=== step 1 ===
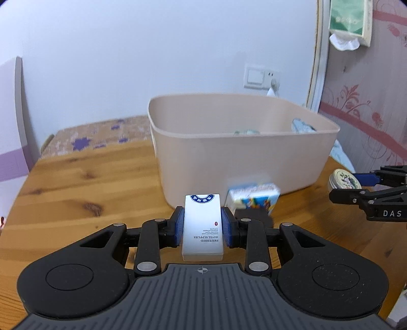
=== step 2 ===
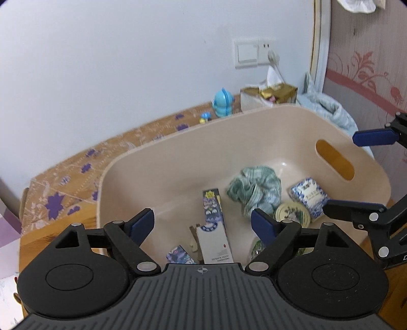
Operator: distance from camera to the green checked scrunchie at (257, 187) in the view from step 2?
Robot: 0.250 metres
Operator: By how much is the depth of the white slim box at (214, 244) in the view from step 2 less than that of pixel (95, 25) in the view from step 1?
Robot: 0.164 metres
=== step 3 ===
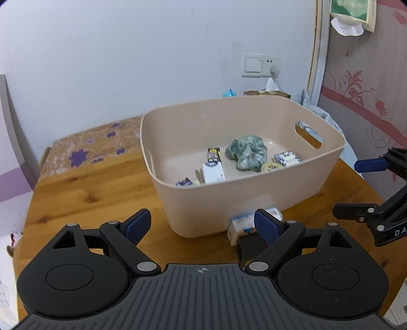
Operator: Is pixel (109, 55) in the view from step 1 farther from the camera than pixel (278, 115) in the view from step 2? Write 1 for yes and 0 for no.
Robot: 1
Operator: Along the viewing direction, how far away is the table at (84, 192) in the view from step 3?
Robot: 0.319 metres
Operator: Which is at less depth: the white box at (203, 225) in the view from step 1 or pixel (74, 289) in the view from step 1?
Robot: pixel (74, 289) in the view from step 1
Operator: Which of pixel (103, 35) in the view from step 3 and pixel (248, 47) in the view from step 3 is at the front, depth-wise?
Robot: pixel (103, 35) in the view from step 3
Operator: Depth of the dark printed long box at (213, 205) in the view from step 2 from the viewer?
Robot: 0.259 metres
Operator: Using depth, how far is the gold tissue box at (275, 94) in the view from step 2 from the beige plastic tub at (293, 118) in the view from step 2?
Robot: 0.164 metres
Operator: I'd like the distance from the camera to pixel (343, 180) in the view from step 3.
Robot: 0.335 metres
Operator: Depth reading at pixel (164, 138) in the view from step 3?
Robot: 0.344 metres
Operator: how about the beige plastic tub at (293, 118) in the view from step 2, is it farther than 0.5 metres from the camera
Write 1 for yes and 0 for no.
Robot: 0
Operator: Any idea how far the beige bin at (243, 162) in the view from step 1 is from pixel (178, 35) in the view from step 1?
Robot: 0.514 metres
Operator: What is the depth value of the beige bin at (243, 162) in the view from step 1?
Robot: 0.206 metres
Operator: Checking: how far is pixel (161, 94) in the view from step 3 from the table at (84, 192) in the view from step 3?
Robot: 0.383 metres
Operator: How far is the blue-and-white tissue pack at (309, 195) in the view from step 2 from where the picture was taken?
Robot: 0.252 metres
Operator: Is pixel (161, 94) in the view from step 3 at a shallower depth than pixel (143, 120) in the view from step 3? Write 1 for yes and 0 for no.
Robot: 0
